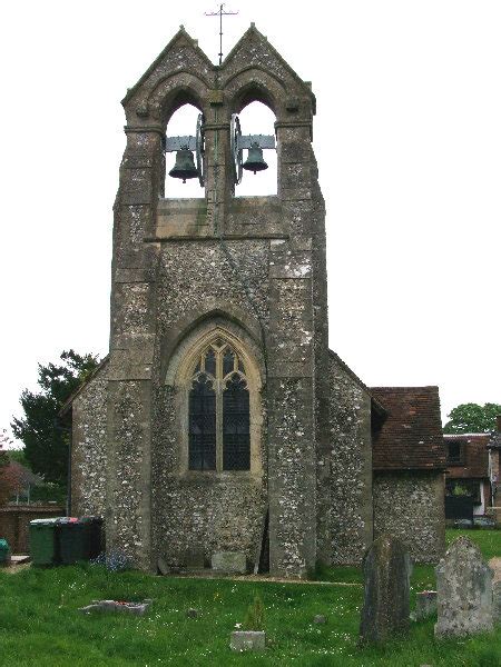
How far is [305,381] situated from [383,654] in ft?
26.4

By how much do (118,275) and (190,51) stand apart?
6.06 meters

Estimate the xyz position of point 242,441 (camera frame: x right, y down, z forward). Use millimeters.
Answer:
(-189, 2451, 19641)

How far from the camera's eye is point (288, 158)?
20188 mm

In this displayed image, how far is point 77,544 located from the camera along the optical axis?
18500 millimetres

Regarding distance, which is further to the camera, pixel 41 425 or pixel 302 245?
pixel 41 425

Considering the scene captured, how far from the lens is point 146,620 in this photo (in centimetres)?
1316

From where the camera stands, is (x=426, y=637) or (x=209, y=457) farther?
(x=209, y=457)

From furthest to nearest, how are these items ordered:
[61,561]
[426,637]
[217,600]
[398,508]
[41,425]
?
[41,425]
[398,508]
[61,561]
[217,600]
[426,637]

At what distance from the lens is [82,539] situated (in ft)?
60.8

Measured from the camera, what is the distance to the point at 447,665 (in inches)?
382

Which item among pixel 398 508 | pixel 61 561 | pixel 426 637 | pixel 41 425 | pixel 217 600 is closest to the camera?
pixel 426 637

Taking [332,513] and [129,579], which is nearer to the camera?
[129,579]

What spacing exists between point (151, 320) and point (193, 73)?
21.0 feet

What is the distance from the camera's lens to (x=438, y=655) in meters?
10.4

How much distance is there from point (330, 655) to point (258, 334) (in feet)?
32.4

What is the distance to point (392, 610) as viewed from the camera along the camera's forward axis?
1143cm

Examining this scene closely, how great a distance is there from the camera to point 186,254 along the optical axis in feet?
65.9

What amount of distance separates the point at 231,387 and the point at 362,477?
12.4 feet

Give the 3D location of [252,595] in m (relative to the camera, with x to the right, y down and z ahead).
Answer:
(0.03, 4.74, 15.73)

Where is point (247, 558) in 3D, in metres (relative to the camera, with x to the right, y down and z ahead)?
(-0.06, 4.90, 18.91)

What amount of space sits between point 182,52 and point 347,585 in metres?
13.2

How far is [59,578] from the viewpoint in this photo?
16.9 m
